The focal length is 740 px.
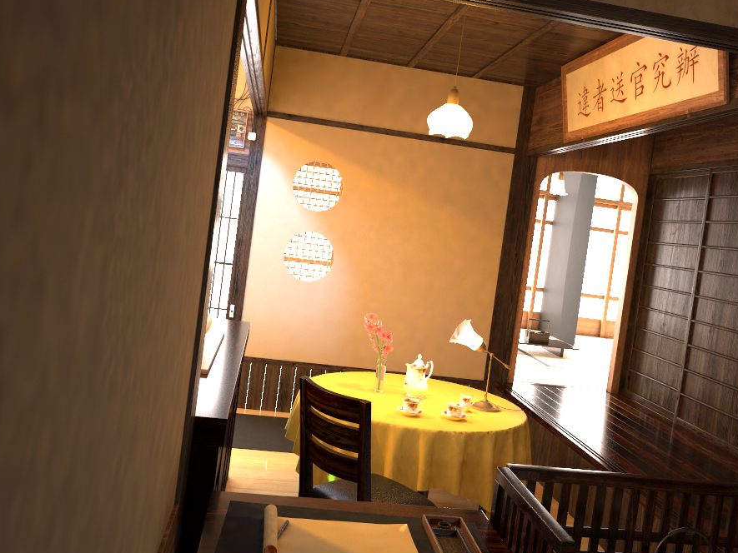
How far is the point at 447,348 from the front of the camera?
6442 mm

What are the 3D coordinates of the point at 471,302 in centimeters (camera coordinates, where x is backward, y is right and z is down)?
(-643, 89, 23)

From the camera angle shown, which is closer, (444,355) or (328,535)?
(328,535)

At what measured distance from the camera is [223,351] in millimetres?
3589

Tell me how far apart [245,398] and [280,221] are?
151 centimetres

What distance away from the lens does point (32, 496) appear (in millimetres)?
714

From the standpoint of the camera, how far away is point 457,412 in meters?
3.94

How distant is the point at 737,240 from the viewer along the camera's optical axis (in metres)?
5.21

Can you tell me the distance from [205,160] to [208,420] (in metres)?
0.97

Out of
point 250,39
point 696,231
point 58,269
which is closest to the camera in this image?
point 58,269

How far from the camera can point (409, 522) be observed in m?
2.28

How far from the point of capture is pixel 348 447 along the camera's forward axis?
10.1 feet

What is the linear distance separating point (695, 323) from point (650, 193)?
1435mm

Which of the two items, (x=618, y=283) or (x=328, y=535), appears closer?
(x=328, y=535)

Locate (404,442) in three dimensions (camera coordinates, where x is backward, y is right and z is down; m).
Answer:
(-3.71, 0.18, 0.83)

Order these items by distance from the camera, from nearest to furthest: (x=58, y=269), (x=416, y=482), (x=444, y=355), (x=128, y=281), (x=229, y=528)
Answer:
(x=58, y=269) → (x=128, y=281) → (x=229, y=528) → (x=416, y=482) → (x=444, y=355)

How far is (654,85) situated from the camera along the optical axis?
164 inches

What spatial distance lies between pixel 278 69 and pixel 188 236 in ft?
15.2

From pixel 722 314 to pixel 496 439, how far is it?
2.46 meters

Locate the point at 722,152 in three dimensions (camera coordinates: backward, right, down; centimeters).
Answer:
(-547, 266, -93)

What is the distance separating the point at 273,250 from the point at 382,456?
2.83m

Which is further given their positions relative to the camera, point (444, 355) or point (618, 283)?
point (618, 283)

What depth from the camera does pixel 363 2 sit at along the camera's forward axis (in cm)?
453
